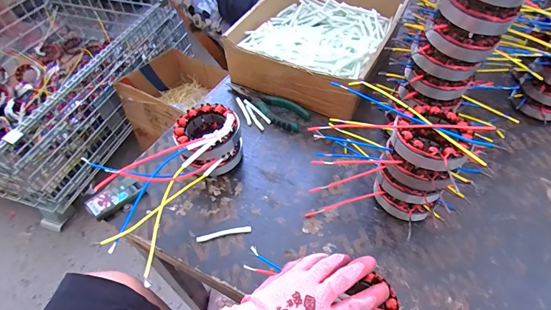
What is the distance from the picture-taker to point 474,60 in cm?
38.5

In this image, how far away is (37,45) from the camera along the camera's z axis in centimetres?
146.4

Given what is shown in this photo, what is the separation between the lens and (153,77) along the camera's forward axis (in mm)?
1109

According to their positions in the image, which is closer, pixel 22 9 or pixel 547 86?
pixel 547 86

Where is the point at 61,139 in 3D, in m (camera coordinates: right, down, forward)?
(-0.573, -0.039, 0.933)

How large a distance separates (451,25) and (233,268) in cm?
38.3

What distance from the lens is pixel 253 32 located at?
57.9 centimetres

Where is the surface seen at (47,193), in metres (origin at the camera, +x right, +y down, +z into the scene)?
(-0.622, 0.107, 0.945)

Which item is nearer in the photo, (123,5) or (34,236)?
(34,236)

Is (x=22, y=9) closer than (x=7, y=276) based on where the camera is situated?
No

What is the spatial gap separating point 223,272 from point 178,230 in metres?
0.083

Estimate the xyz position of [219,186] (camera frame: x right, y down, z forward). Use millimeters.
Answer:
(-76, 44, 459)

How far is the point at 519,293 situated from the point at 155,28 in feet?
4.034

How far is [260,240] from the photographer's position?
0.405 m

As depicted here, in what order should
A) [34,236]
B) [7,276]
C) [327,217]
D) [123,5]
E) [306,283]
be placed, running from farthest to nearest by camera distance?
1. [123,5]
2. [34,236]
3. [7,276]
4. [327,217]
5. [306,283]

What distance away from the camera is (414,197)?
0.383m

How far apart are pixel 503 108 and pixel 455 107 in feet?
0.714

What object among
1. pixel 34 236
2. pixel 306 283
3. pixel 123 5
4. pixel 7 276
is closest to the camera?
pixel 306 283

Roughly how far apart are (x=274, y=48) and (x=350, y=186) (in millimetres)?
263

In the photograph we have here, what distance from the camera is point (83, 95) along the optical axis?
3.220 feet

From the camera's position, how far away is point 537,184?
45.6 centimetres

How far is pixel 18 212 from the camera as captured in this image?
3.610ft

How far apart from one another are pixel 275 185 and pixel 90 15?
1.298 metres
